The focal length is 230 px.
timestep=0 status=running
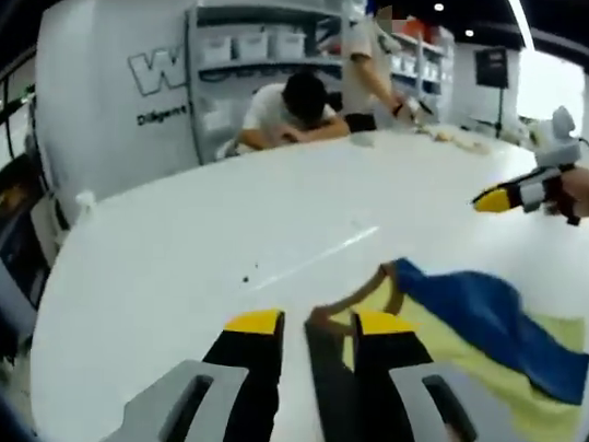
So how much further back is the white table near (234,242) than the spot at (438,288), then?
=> 157mm
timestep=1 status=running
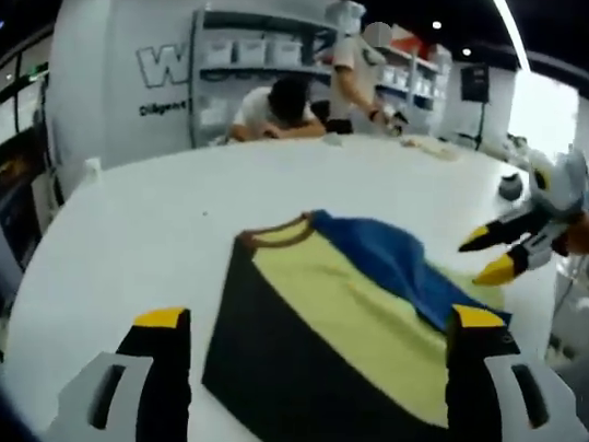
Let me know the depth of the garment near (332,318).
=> 257mm
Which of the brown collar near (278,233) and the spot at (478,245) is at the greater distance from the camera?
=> the brown collar near (278,233)
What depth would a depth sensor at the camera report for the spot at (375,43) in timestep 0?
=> 1076mm
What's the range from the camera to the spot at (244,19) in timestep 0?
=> 1688mm
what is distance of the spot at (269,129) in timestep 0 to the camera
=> 1046mm
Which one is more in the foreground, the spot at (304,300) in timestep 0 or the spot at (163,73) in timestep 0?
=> the spot at (304,300) in timestep 0
